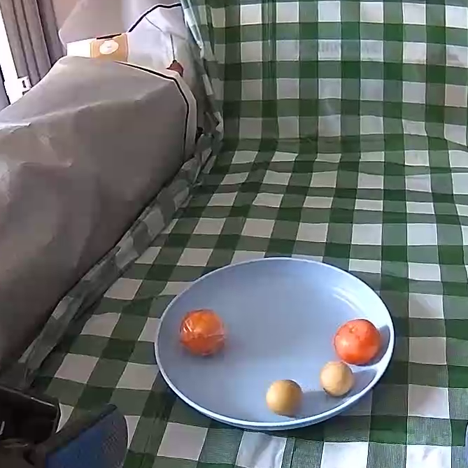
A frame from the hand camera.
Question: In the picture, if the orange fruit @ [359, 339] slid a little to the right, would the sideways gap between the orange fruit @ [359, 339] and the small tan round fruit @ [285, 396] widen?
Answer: yes

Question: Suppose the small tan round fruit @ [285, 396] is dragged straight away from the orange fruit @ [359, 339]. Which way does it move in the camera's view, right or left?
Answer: left

